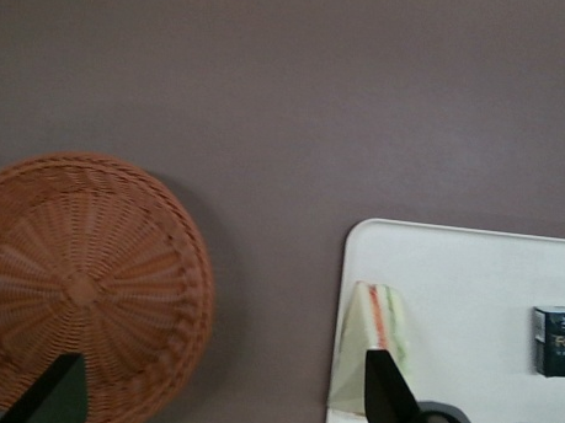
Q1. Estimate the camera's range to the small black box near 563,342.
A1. About 51.8 cm.

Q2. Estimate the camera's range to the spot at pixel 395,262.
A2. About 54.0 cm.

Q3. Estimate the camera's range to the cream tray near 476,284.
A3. About 54.1 cm.

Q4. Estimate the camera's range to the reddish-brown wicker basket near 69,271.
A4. About 53.0 cm.

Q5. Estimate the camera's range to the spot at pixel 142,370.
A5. About 52.4 cm.

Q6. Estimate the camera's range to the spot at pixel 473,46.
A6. About 54.3 cm.

